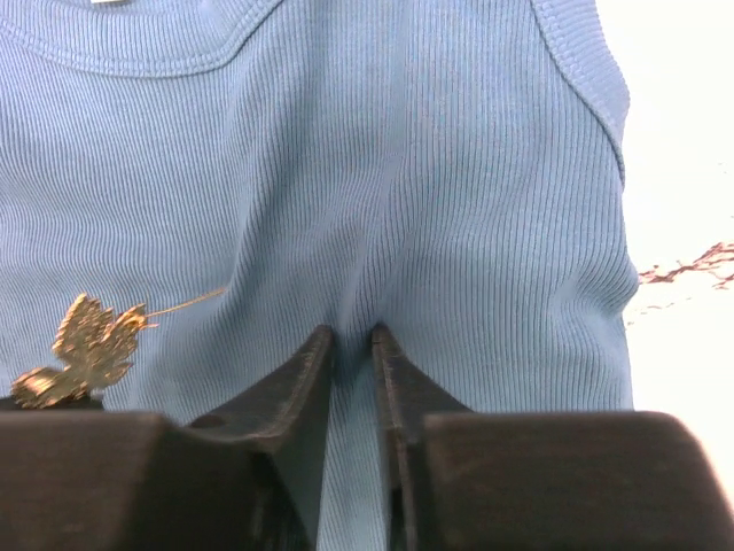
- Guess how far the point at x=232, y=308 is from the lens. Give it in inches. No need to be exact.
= 6
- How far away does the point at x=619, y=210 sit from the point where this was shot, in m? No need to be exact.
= 0.12
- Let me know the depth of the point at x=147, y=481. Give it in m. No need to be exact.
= 0.03
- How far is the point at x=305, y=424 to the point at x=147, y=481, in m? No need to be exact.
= 0.05
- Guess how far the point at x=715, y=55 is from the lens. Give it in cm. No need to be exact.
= 12
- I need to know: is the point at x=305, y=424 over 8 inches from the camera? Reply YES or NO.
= NO
